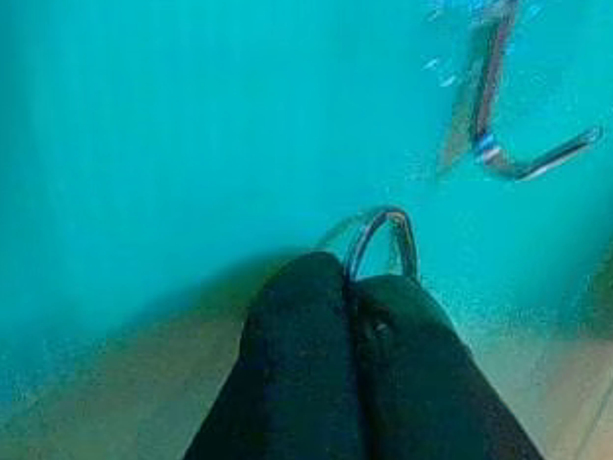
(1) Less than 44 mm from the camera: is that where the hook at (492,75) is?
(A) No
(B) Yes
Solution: (A) No
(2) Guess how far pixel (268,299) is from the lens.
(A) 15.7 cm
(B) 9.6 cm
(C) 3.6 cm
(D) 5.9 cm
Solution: (B) 9.6 cm
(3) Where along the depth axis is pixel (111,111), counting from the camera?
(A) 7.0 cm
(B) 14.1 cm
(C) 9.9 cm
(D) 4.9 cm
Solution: (A) 7.0 cm
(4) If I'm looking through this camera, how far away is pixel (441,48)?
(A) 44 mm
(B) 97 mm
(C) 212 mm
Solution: (B) 97 mm
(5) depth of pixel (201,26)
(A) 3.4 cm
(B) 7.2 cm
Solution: (B) 7.2 cm
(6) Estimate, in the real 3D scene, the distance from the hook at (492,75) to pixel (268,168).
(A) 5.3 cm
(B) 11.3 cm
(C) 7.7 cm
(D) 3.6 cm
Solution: (D) 3.6 cm
